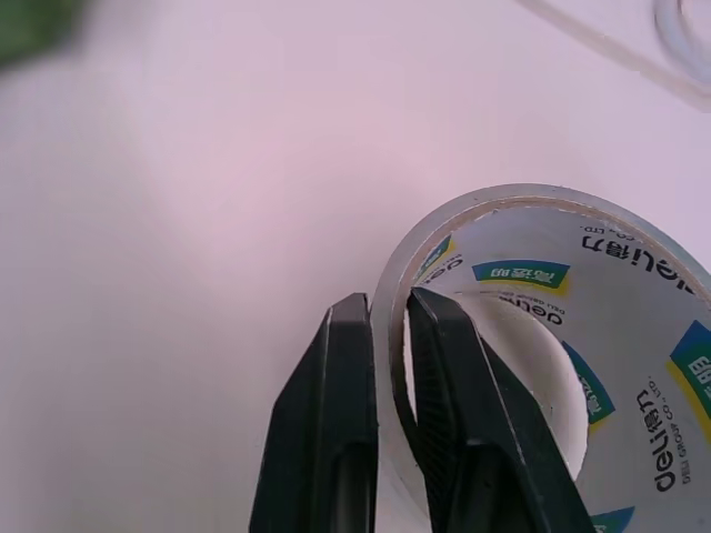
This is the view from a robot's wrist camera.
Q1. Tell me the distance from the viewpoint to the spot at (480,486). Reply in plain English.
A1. Roughly 2.4 inches.

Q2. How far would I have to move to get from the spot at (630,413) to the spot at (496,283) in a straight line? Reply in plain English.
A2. Roughly 2.0 inches.

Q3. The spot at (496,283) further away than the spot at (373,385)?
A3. Yes.

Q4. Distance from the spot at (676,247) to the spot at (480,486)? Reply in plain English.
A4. I get 3.1 inches.

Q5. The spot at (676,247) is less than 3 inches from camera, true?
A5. No.

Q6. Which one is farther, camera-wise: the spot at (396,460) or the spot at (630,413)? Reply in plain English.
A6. Looks like the spot at (630,413).

